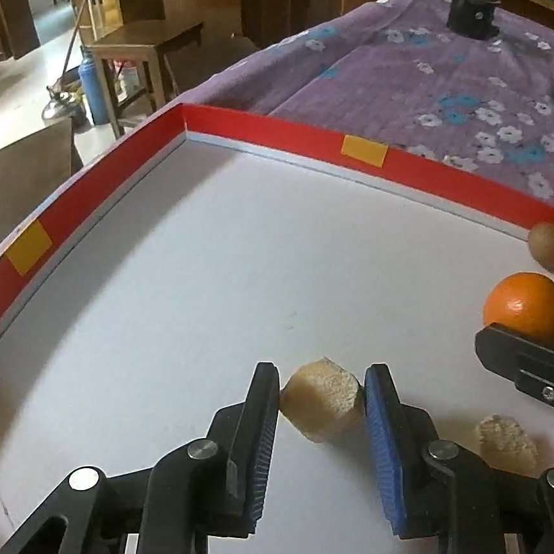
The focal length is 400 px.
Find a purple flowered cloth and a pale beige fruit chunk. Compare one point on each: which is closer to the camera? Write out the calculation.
Purple flowered cloth: at (383, 71), depth ≈ 32.4 cm
Pale beige fruit chunk: at (323, 398), depth ≈ 12.2 cm
Compare the depths: 12.2 < 32.4
Closer: pale beige fruit chunk
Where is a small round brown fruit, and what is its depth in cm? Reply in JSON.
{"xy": [550, 248], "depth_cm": 18.4}
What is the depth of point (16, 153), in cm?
66.5
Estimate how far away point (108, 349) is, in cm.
14.6
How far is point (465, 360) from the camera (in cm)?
15.7
